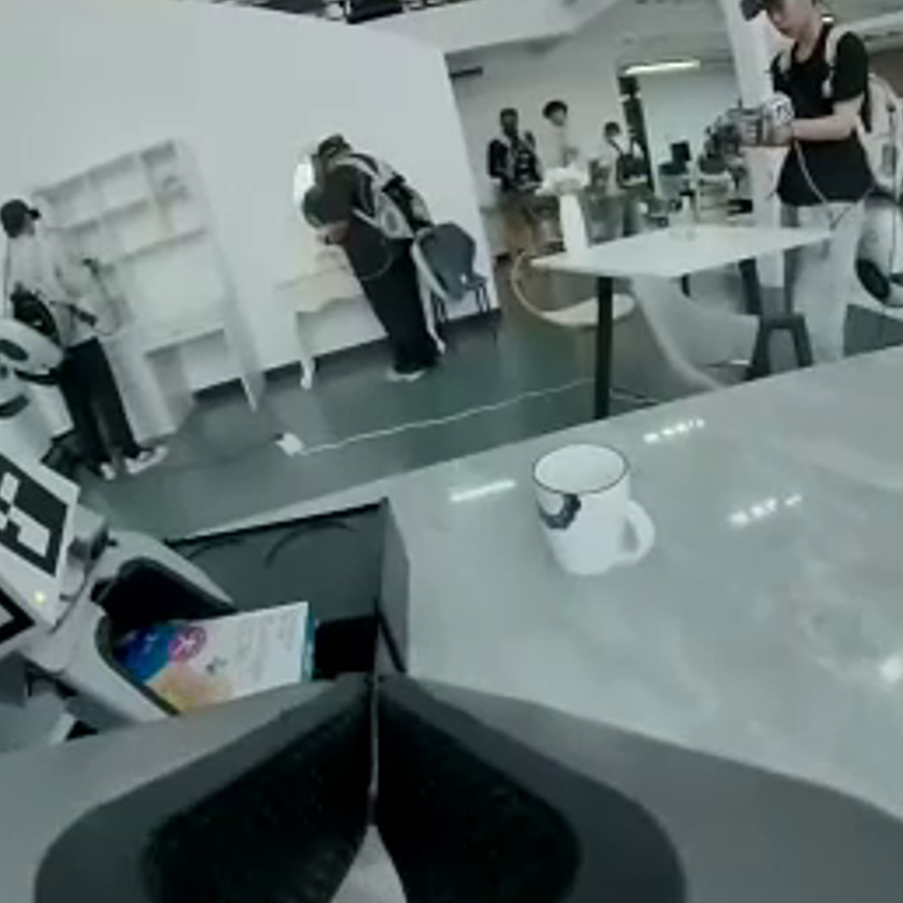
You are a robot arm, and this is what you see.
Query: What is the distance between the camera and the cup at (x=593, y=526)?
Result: Its depth is about 39.7 centimetres.
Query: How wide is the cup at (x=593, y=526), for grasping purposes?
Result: I'd put it at 6.9 centimetres.
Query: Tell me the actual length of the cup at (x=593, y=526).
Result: Roughly 10.8 centimetres at its longest.
